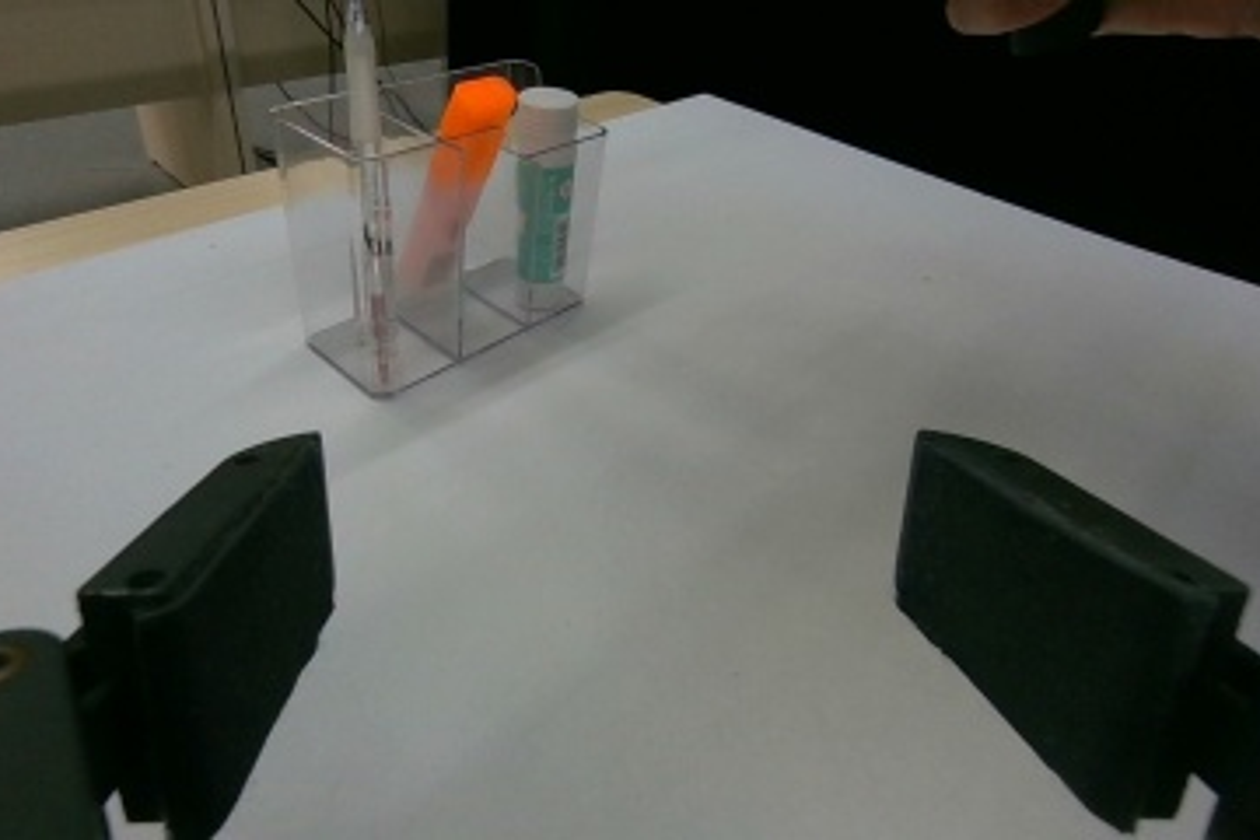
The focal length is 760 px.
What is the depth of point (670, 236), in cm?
44.6
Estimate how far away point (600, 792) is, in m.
0.194
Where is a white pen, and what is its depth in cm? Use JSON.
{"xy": [379, 281], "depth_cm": 27.5}
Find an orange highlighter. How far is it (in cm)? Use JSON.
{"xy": [481, 103], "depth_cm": 27.8}
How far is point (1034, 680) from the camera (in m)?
0.079
